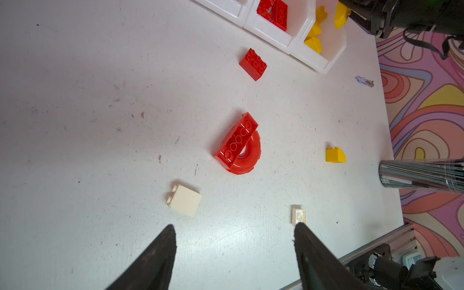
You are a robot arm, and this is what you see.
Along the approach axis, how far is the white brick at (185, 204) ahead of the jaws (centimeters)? That'd be 10.7 centimeters.
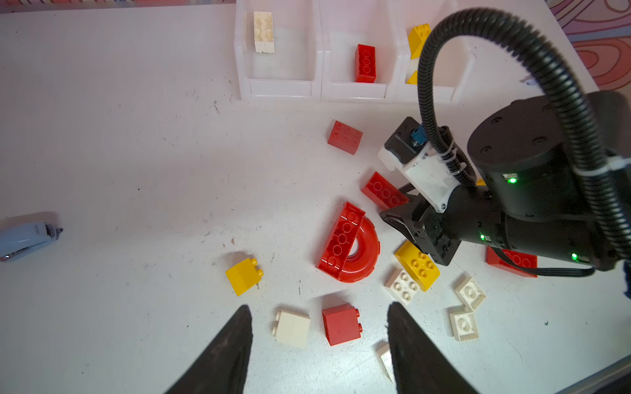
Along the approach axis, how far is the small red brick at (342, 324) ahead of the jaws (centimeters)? That'd be 11.0 centimeters.
